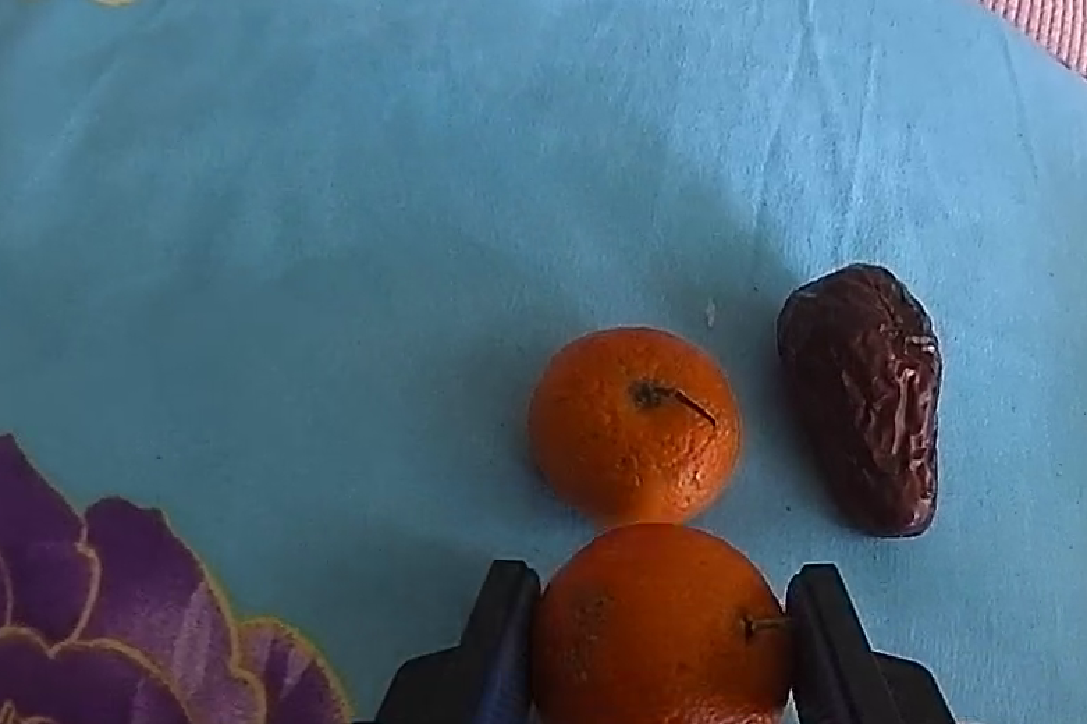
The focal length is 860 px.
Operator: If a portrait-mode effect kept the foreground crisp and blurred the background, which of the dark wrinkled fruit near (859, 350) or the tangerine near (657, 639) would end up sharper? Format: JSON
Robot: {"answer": "the tangerine"}
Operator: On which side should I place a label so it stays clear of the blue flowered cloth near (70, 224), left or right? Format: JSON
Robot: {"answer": "right"}
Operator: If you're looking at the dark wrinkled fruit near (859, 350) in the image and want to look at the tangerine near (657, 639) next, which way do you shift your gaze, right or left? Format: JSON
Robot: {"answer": "left"}
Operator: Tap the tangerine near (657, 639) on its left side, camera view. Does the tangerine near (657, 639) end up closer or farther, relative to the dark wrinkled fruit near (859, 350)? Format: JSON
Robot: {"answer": "closer"}
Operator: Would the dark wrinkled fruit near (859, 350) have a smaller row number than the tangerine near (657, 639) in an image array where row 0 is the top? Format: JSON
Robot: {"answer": "yes"}
